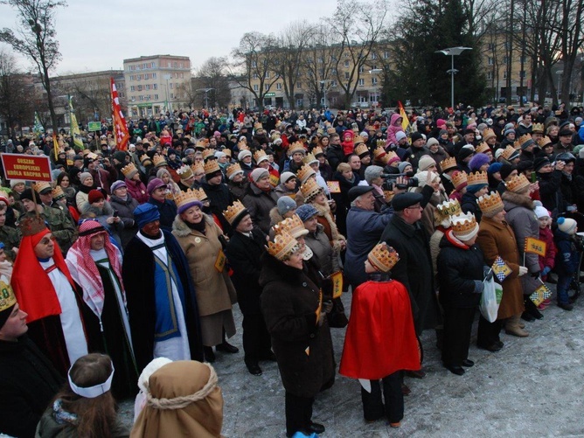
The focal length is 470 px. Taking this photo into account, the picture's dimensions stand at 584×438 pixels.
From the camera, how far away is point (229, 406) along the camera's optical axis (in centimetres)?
463

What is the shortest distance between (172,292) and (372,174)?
325 cm

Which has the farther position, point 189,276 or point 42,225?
point 189,276

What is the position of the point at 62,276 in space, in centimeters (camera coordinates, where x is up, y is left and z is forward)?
(-53, 209, 430)

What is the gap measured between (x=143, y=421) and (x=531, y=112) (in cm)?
2120

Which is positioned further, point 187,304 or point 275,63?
point 275,63

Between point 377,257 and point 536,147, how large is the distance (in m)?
6.68

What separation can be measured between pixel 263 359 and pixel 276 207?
1.78m

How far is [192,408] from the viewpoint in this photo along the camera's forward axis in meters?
1.96

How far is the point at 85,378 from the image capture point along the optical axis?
2.38 m

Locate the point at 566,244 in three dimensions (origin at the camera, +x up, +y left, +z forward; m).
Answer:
(-0.34, -3.68, 6.33)

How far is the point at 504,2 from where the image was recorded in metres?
35.8

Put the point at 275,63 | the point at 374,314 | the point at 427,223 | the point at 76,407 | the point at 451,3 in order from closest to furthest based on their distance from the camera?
the point at 76,407 → the point at 374,314 → the point at 427,223 → the point at 451,3 → the point at 275,63

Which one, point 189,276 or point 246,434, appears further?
point 189,276

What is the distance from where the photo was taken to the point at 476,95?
3018 centimetres

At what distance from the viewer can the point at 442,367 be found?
16.8ft

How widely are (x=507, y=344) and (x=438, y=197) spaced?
77.1 inches

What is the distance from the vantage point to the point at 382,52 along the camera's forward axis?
64413mm

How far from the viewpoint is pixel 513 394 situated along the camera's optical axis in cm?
450

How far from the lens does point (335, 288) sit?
4.74 metres

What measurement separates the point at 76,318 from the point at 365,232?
118 inches

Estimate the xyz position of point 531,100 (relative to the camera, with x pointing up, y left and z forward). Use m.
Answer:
(9.54, -19.27, 37.84)

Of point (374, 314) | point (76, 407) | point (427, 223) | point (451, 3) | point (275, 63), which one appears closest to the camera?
point (76, 407)
